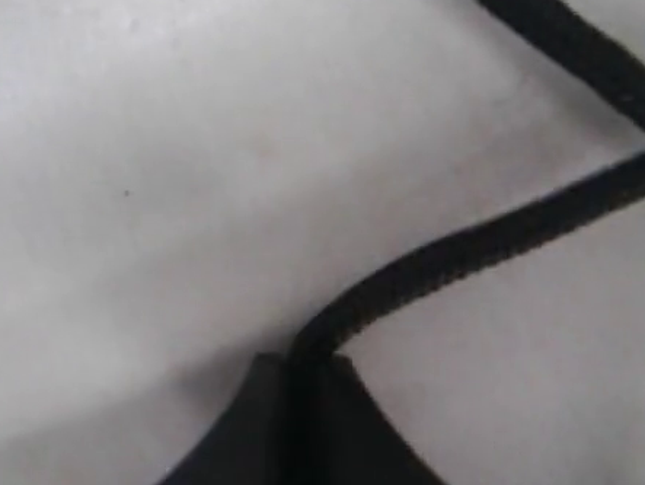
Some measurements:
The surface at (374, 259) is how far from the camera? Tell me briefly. Depth: 0.121 meters.
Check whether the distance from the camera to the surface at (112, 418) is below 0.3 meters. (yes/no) yes
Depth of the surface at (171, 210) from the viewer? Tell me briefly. Around 0.118 meters.
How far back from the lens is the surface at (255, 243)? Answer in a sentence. It's roughly 0.120 meters from the lens.
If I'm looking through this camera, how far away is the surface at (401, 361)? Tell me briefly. 0.126 meters, roughly.
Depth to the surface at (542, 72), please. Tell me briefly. About 0.114 meters.
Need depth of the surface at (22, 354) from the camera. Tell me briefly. 0.123 meters from the camera.
